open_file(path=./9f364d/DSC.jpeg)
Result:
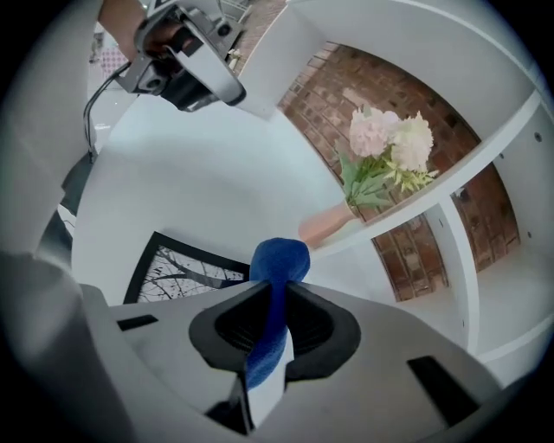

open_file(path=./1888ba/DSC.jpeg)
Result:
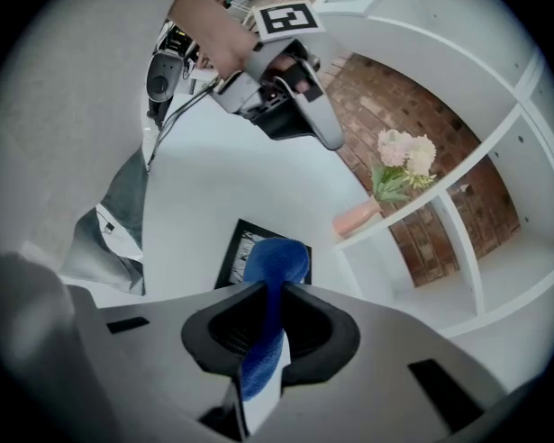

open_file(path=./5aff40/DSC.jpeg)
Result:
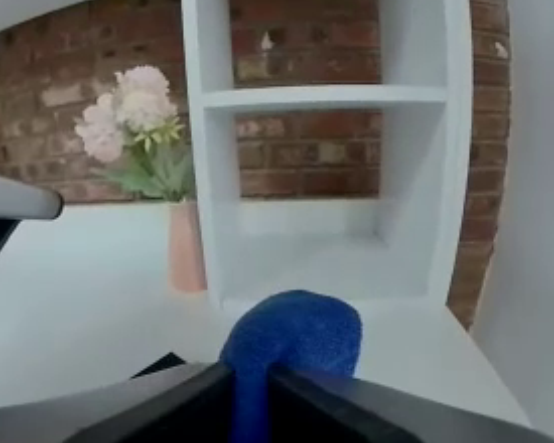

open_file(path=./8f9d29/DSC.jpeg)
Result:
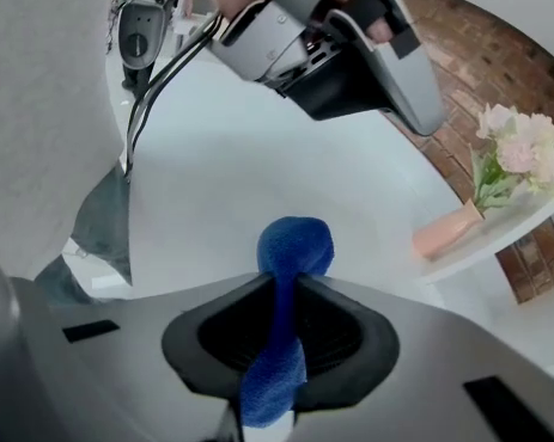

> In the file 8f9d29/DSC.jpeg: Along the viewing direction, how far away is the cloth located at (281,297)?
Its depth is about 11.2 centimetres.
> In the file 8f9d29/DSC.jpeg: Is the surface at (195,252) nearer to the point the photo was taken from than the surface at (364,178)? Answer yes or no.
yes
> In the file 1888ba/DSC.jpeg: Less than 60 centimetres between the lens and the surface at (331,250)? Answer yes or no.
yes
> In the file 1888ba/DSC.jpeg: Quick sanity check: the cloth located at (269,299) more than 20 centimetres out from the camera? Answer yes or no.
no
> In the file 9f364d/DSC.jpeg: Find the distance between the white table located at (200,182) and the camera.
The depth is 22.4 centimetres.
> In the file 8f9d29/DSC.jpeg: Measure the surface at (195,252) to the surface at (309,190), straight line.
About 17.9 centimetres apart.
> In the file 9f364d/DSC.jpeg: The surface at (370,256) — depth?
It's about 35.1 centimetres away.
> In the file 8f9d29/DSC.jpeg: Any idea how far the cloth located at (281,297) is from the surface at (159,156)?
22.1 centimetres or so.
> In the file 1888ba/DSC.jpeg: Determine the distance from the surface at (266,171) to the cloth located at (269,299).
The distance is about 30.7 centimetres.
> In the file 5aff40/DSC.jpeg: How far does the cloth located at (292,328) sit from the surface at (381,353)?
~23.6 centimetres
